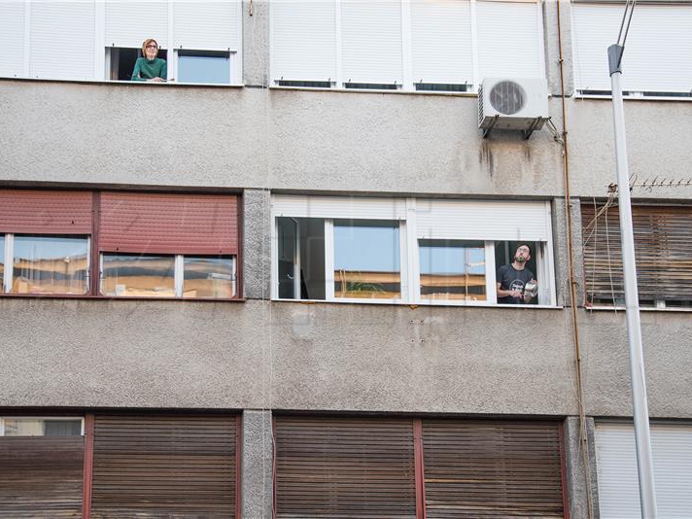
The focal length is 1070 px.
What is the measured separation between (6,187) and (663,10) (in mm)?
9207

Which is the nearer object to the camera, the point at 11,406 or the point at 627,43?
the point at 11,406

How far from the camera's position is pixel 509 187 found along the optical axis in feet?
45.9

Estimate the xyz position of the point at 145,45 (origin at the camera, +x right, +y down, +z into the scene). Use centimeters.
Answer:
(-263, -281, 1408)

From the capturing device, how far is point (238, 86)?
13.9 m

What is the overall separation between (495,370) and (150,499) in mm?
4444

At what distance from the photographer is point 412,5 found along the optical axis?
1473 cm

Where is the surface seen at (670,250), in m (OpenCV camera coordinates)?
(4.27, -0.12, 14.14)

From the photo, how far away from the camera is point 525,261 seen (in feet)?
46.0

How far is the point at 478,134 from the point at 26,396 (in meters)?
6.57

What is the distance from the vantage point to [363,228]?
13906 mm

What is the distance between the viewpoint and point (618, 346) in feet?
44.1

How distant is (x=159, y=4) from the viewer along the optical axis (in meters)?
14.3

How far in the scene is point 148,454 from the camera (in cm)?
1281

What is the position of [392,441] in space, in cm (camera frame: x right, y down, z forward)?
(57, 224, 1316)

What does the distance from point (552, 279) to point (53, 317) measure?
630cm

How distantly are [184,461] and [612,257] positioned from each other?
19.9 ft

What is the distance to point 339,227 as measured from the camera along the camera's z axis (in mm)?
13891

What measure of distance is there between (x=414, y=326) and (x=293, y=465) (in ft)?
7.41
